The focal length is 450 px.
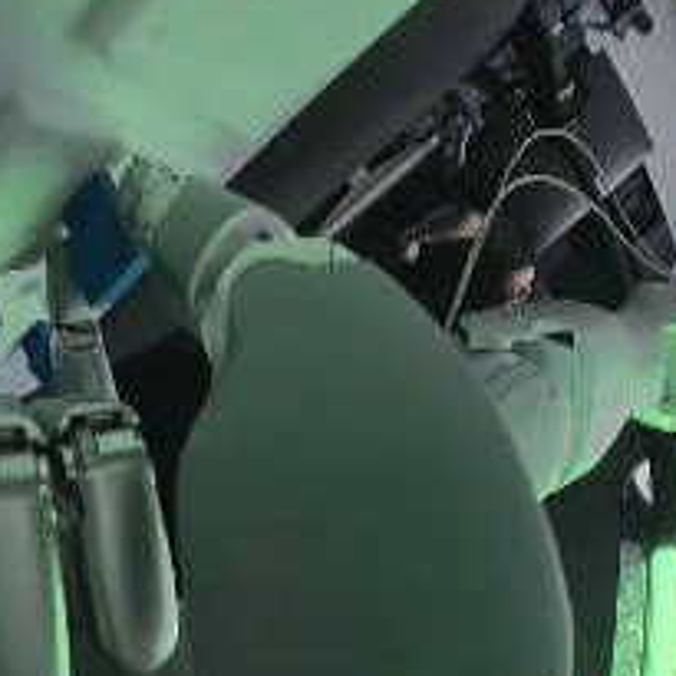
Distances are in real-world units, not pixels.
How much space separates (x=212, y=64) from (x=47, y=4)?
0.059 m

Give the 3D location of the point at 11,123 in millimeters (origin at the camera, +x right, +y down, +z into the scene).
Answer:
(-66, -38, 72)

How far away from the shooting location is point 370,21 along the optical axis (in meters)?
0.180

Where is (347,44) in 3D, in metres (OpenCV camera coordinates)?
(0.010, -0.103, 0.185)

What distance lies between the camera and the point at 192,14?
0.293 feet

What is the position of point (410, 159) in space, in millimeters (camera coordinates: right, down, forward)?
(258, -467, 1474)

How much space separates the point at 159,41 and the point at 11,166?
42mm

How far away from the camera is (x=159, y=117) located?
118mm

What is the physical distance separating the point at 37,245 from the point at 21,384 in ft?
0.554

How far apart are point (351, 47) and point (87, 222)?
0.137 m

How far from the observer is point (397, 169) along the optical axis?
149.3cm

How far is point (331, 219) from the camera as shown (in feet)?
5.211

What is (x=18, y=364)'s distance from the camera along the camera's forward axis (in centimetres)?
20.5

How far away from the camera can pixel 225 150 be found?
7.28 inches

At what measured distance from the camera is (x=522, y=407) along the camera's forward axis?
252 millimetres

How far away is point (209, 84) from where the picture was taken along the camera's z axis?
0.406 ft
